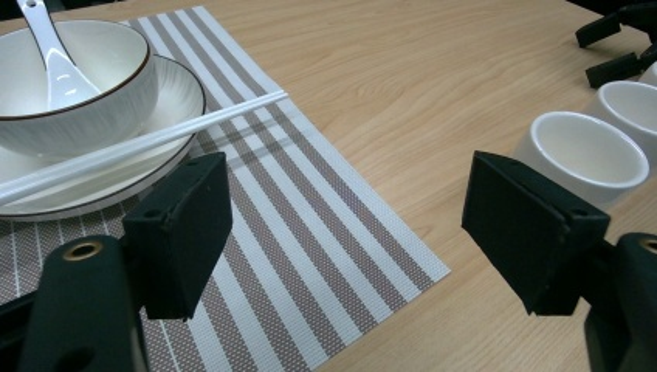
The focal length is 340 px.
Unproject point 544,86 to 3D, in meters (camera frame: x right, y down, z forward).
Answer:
(0.234, -0.109, 0.361)

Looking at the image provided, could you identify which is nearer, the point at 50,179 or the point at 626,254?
the point at 626,254

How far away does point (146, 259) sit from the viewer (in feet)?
0.24

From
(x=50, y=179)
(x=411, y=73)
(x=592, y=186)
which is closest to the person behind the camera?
(x=592, y=186)

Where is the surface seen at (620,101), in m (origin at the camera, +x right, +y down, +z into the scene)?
(0.215, -0.062, 0.246)

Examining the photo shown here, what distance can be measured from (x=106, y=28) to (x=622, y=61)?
0.47m

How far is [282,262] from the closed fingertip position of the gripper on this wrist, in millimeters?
124

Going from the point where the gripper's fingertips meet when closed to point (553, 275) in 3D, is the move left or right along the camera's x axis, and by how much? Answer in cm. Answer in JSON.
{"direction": "right", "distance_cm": 4.6}

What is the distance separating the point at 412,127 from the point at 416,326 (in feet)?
0.58

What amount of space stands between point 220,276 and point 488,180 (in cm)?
16.8

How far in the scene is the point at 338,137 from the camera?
292 millimetres

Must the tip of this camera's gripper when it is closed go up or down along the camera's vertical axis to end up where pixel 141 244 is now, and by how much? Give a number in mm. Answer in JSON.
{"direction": "down", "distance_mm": 17}

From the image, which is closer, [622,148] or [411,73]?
[622,148]

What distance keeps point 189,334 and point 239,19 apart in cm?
38.2

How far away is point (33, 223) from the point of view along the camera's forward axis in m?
0.22

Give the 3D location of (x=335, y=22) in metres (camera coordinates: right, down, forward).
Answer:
(0.009, -0.211, 0.432)

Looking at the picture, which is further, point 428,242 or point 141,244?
point 428,242

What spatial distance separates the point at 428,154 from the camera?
284mm

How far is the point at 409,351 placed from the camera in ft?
0.61

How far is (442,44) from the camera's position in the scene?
40.9 cm

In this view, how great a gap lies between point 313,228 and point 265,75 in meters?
0.19

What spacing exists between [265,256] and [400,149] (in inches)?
5.70

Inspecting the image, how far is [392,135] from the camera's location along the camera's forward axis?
29.6cm

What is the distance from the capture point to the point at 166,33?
1.297 feet

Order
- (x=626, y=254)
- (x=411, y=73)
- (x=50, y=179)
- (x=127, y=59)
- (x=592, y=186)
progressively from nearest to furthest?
(x=626, y=254)
(x=592, y=186)
(x=50, y=179)
(x=127, y=59)
(x=411, y=73)

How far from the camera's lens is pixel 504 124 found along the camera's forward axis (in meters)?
0.31

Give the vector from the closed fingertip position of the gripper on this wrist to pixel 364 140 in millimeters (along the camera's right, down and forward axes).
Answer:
(26, -35, 183)
